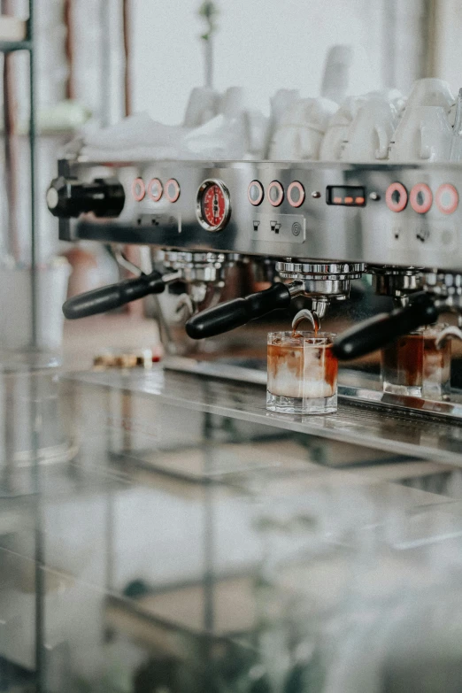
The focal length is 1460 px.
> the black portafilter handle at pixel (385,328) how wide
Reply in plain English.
Side to side, the width of the black portafilter handle at pixel (385,328) is about 0.1 feet.
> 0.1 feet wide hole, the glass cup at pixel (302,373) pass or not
No.
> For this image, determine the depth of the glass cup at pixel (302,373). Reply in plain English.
The estimated depth of the glass cup at pixel (302,373) from the camera is 4.9 feet.
